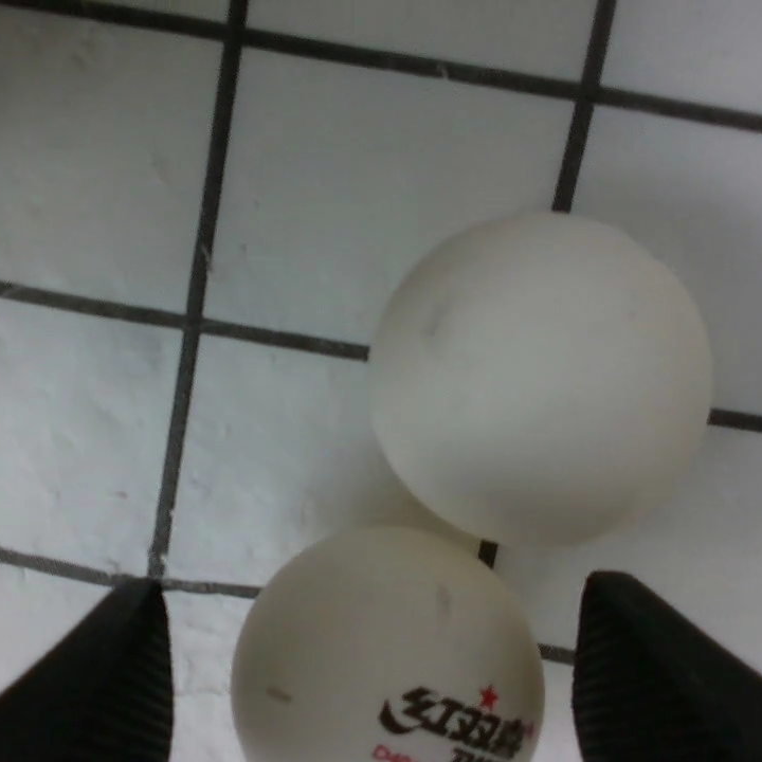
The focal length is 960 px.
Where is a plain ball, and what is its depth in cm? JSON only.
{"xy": [539, 375], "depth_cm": 10.2}
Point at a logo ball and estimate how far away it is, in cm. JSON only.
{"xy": [385, 647], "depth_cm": 10.9}
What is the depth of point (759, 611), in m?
0.14
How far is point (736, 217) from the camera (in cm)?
13.2
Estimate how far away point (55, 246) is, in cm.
13.8
